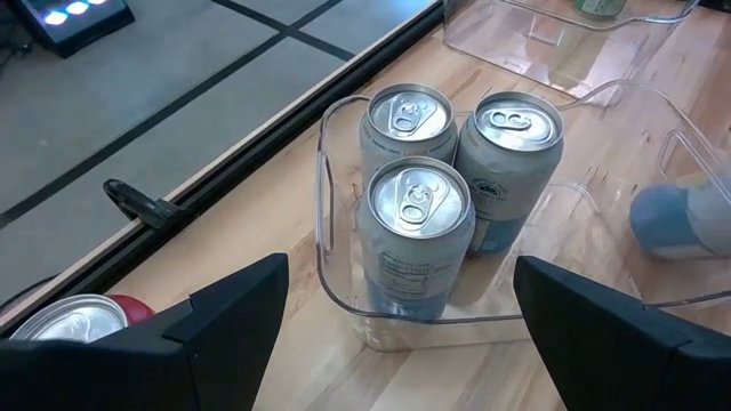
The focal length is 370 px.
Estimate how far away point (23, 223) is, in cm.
150.9
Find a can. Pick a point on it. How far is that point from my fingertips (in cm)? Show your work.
Where the fingertips would meet: pixel (403, 273), depth ≈ 11.0 cm
Can: pixel (511, 136), depth ≈ 22.2 cm
Forward = object depth − fingertip depth = 22.2 − 11.0 = 11.2 cm
Right of the fingertips ≈ 7.5 cm
Down from the fingertips ≈ -6.3 cm
Distance = √(forward² + right² + down²) = √(11.2² + 7.5² + (-6.3)²) = 14.9 cm
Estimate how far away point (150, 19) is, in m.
2.426
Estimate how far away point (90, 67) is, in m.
2.132
